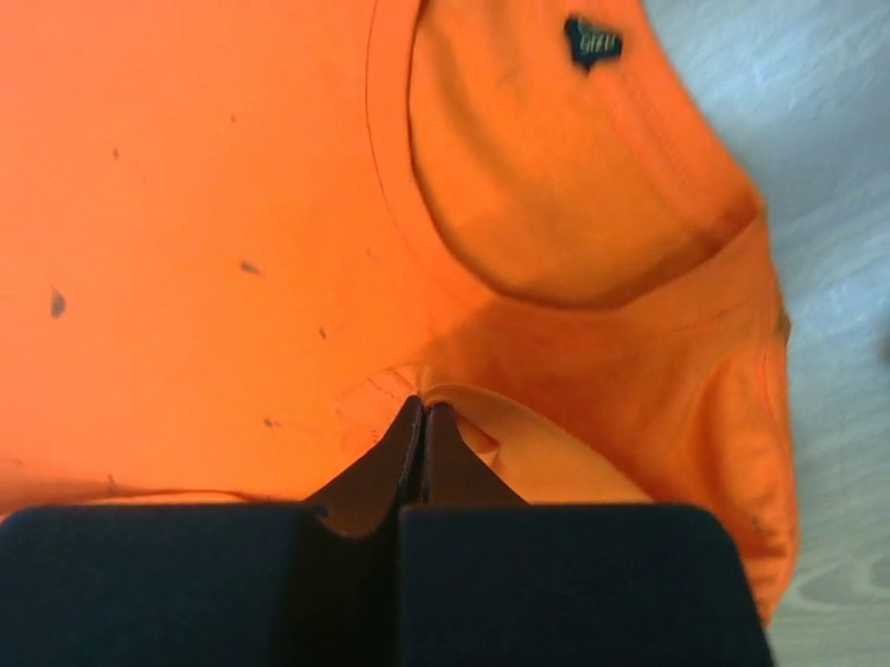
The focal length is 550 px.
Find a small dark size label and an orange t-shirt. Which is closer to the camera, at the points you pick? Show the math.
Small dark size label: at (591, 42), depth ≈ 16.7 cm
Orange t-shirt: at (288, 216), depth ≈ 23.7 cm
Depths: 16.7 < 23.7
Answer: small dark size label
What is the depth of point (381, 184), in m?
0.21
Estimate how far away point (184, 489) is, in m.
0.32
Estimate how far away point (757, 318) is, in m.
0.17
